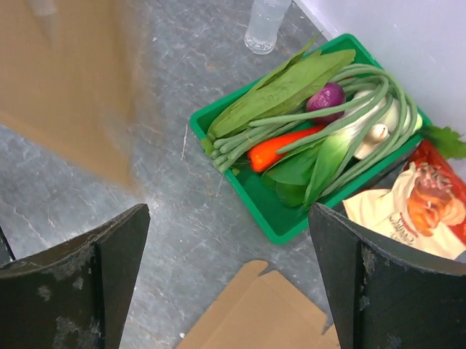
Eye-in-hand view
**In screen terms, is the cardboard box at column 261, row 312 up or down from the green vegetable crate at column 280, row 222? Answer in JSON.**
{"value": "down"}

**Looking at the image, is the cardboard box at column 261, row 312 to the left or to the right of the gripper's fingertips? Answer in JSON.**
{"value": "right"}

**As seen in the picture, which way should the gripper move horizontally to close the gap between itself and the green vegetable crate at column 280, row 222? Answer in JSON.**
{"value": "right"}

